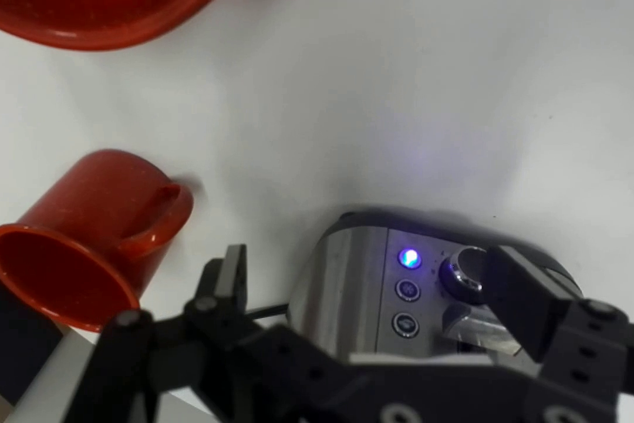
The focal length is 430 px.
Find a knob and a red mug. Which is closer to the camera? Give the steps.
Knob: at (460, 274), depth ≈ 18.8 cm
Red mug: at (97, 218), depth ≈ 22.4 cm
Comparison: 18.8 < 22.4
Closer to the camera: knob
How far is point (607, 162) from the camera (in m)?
0.192
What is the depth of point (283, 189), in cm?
24.9
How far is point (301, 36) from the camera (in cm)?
18.9
